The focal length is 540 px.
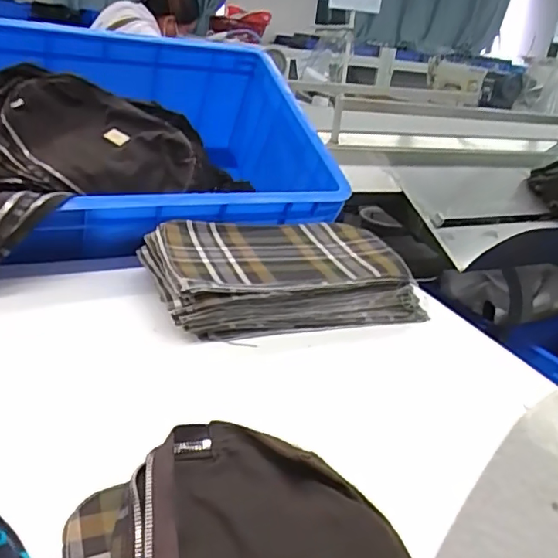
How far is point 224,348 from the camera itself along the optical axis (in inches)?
19.75

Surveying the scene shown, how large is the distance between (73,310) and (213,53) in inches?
19.63

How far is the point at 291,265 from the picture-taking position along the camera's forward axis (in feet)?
1.880

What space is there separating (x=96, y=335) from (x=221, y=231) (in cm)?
17.9

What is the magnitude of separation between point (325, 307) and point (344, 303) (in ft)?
0.071

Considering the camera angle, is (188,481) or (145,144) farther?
(145,144)

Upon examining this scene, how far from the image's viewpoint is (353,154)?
1.166 metres

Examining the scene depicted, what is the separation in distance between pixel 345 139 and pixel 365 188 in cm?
17.9

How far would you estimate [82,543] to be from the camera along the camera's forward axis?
0.300 metres

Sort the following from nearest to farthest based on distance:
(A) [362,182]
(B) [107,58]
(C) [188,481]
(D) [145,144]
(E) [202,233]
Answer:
1. (C) [188,481]
2. (E) [202,233]
3. (D) [145,144]
4. (B) [107,58]
5. (A) [362,182]

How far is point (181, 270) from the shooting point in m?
0.522

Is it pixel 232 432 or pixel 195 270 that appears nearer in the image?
pixel 232 432

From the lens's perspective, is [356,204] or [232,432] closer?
[232,432]

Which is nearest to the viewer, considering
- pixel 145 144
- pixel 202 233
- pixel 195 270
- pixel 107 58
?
pixel 195 270

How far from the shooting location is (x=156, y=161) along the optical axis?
675mm

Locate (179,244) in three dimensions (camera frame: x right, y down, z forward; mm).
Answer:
(-104, -36, 571)

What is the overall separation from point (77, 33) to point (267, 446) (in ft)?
2.097

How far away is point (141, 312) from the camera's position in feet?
1.830

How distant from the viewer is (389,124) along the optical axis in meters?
1.274

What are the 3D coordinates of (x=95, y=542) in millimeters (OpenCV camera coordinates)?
(-102, 146, 301)

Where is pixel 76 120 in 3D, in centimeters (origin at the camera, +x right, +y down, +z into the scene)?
(-26.2, -20.5, 70.7)

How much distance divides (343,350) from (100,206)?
0.297 meters

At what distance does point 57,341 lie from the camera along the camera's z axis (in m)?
0.528
